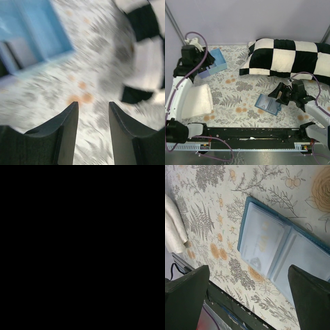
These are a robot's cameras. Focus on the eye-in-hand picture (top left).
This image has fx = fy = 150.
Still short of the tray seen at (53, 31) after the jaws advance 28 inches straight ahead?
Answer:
No.
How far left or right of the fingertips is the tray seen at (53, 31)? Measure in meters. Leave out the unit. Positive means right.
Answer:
-0.119
